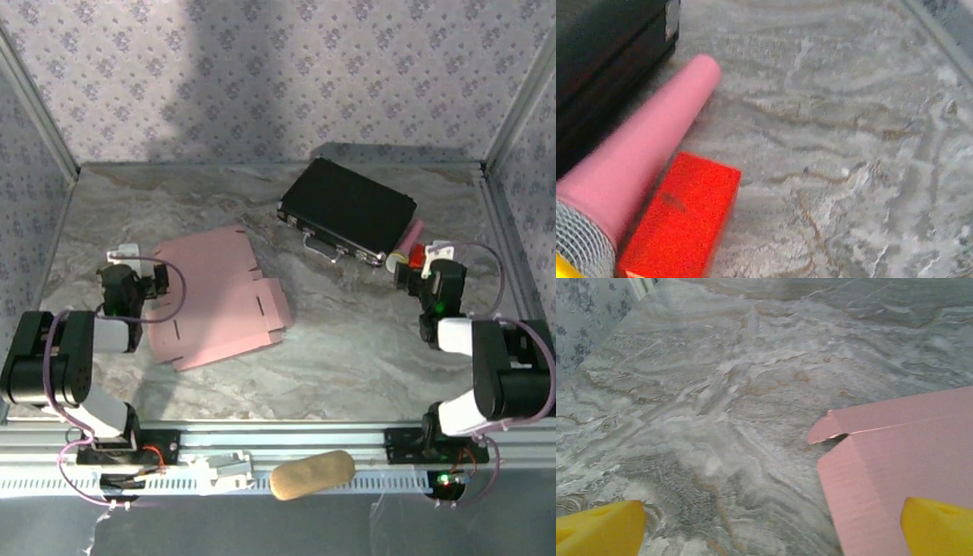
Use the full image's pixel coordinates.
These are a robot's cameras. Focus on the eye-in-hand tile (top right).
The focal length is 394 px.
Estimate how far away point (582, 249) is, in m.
0.13
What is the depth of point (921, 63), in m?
0.27
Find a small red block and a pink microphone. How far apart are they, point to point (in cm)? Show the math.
Small red block: at (683, 230), depth ~ 14.9 cm
Pink microphone: at (619, 175), depth ~ 16.1 cm
Offset across the image ~ 3.4 cm
Depth offset = 16.1 - 14.9 = 1.2 cm
Total distance = sqrt(offset across the image**2 + depth offset**2) = sqrt(3.4**2 + 1.2**2) = 3.6 cm
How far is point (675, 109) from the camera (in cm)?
19.8
